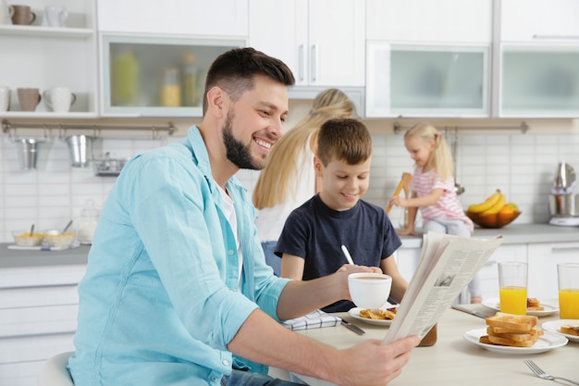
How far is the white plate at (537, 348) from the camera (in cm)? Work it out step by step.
Endpoints: (463, 336), (567, 342)
Physical span ≈ 21.9 cm
Apparent span = sqrt((567 - 463)^2 + (342 - 336)^2) = 104 px
Focal length ≈ 700 px
Distance = focal length * physical span / apparent span = 700 * 21.9 / 104 = 147.4 cm
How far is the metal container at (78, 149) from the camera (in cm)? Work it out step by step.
Endpoints: (78, 134), (78, 167)
Physical span ≈ 16.5 cm
Apparent span = 167 - 134 = 33 px
Distance = focal length * physical span / apparent span = 700 * 16.5 / 33 = 350.0 cm
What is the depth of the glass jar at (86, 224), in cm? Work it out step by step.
Endpoints: (91, 198), (83, 244)
Physical span ≈ 22.9 cm
Apparent span = sqrt((91 - 83)^2 + (244 - 198)^2) = 47 px
Distance = focal length * physical span / apparent span = 700 * 22.9 / 47 = 341.1 cm
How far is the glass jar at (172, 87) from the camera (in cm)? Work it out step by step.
Endpoints: (171, 67), (171, 107)
Physical span ≈ 19.4 cm
Apparent span = 107 - 67 = 40 px
Distance = focal length * physical span / apparent span = 700 * 19.4 / 40 = 339.5 cm
